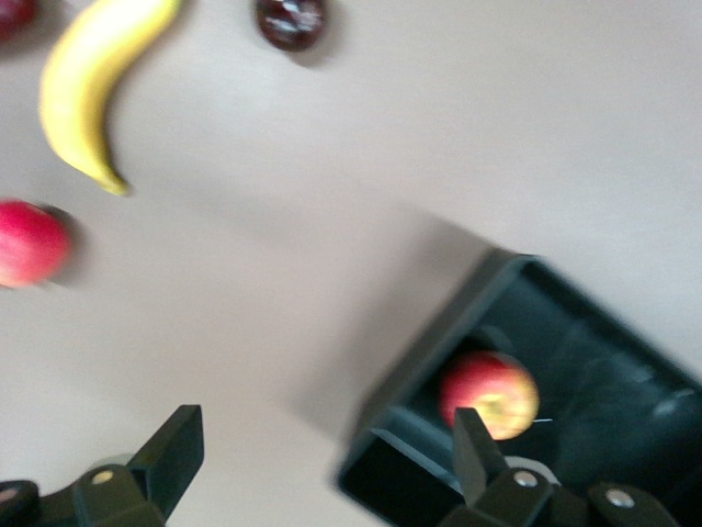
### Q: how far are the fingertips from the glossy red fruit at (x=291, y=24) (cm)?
29.4 cm.

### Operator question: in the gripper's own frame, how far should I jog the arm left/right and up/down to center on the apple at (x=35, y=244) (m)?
Left: 0.278 m and up: 0.065 m.

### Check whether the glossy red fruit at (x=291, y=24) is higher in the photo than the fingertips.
Yes.

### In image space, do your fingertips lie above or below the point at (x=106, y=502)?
Above.

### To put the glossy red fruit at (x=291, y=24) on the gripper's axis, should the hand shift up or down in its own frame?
Up.

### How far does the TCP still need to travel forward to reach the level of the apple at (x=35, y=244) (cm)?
22.1 cm.

